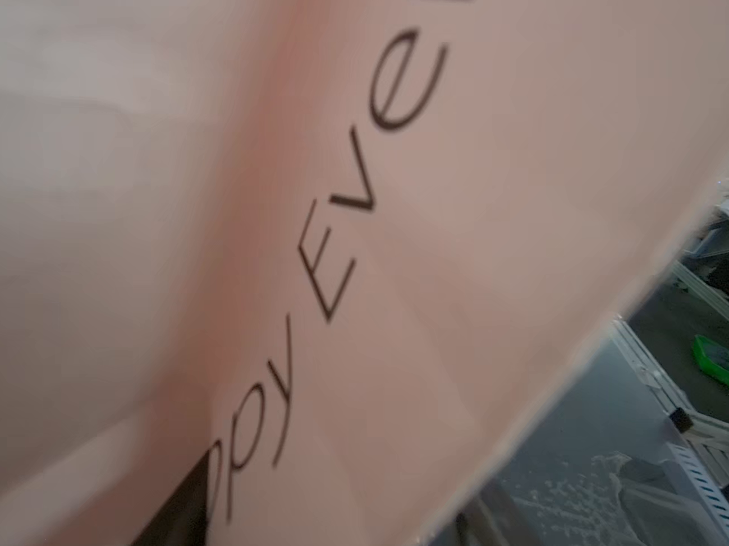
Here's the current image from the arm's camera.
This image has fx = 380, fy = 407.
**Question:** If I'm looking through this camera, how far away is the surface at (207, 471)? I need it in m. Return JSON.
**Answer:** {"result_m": 0.075}

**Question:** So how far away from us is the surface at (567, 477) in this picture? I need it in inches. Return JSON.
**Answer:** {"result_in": 19.0}

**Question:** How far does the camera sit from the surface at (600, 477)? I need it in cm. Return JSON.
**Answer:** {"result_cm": 50.0}

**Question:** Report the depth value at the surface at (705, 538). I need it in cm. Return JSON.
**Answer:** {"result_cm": 49.0}

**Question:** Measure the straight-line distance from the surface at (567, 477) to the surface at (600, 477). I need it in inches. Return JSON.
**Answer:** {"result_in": 2.0}

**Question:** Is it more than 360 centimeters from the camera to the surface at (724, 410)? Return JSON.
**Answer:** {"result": false}

